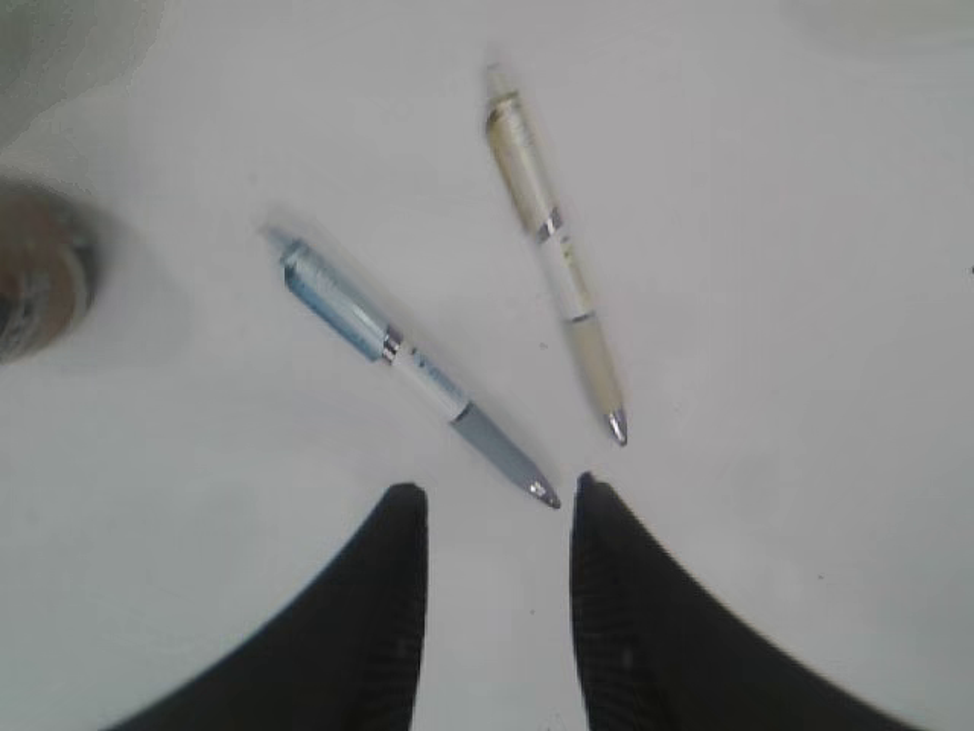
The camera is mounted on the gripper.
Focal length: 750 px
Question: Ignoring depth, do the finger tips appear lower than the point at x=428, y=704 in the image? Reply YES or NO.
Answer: NO

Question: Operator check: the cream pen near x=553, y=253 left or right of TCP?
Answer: right

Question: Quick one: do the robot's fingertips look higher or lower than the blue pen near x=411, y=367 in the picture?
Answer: lower

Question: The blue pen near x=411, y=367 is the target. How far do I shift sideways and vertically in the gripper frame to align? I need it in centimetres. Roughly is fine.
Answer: left by 3 cm, down by 3 cm

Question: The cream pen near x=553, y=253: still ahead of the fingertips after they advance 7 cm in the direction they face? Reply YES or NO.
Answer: YES

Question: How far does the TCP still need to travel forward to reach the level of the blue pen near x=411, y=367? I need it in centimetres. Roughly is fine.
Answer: about 15 cm

